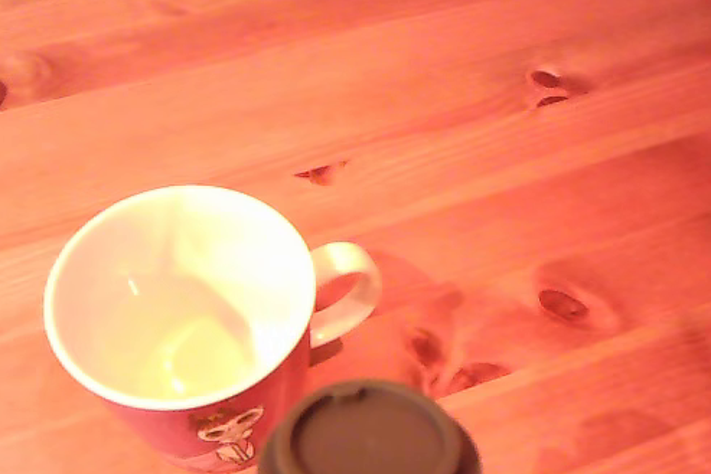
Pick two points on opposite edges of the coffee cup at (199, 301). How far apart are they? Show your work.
Physical span ≈ 8.3 cm
Opposite edges: (116, 412), (271, 207)
Span in the image = √((271 − 116)² + (412 − 207)²) = 257 px
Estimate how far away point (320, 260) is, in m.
0.223
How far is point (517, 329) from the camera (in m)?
0.291
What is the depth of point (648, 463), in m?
0.262
